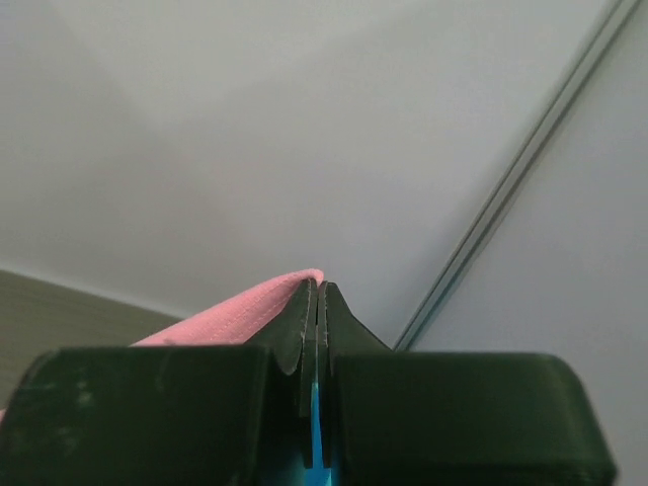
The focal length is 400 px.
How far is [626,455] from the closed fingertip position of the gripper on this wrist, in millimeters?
396

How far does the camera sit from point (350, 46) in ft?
1.772

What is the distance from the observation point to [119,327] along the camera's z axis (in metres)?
0.748

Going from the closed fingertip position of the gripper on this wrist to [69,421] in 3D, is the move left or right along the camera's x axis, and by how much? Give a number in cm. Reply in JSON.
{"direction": "left", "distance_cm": 1.8}

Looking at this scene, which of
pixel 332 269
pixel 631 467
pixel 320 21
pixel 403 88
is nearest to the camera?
pixel 631 467

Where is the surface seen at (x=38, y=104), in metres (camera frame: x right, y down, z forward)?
(-0.443, -0.213, 0.605)

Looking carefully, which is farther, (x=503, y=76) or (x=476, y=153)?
(x=476, y=153)

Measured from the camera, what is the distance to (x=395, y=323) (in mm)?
838

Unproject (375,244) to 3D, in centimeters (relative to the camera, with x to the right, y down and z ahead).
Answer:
(9.0, 0.4, 72.0)

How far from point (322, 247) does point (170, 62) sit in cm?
38.2

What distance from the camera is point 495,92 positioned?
0.563 m

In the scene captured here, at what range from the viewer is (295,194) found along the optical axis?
2.201ft

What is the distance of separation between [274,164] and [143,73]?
0.230m

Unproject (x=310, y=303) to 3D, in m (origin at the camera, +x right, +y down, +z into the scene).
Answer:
(-0.004, 0.018, 0.117)

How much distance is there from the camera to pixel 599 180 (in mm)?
487

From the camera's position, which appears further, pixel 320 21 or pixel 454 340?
pixel 454 340

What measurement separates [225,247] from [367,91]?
377mm

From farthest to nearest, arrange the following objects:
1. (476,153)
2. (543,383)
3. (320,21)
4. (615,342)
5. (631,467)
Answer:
(476,153) → (320,21) → (615,342) → (631,467) → (543,383)

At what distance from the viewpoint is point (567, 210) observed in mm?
525

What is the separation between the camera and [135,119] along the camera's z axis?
61.1 cm

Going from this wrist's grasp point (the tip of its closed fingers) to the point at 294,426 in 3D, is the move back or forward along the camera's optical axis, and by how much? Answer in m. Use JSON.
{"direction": "back", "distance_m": 0.089}

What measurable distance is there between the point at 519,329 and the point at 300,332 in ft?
1.769

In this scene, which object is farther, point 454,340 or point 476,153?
point 454,340

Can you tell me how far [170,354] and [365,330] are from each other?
0.066 m

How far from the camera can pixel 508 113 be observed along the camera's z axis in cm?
57.8

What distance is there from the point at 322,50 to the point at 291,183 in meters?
0.211

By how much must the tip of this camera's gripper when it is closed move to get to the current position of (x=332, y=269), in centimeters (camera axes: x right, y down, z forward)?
(1.6, 3.4, 61.0)
